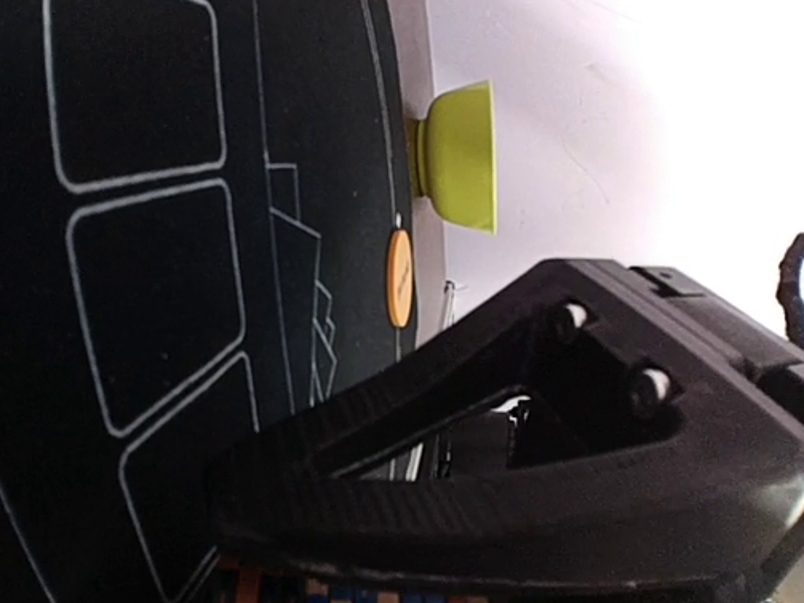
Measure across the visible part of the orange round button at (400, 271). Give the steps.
True span ≈ 4.8 cm
Endpoints: (400, 229), (400, 327)
Apparent span = 327 - 229 = 98 px
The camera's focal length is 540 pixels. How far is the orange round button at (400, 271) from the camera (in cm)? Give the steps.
Distance from the camera = focal length · true span / apparent span = 540 · 4.8 / 98 = 26.4 cm
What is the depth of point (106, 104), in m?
0.066
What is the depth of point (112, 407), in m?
0.071
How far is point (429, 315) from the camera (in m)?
0.421
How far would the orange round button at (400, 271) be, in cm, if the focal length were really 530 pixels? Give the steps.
Distance from the camera = focal length · true span / apparent span = 530 · 4.8 / 98 = 26.0 cm
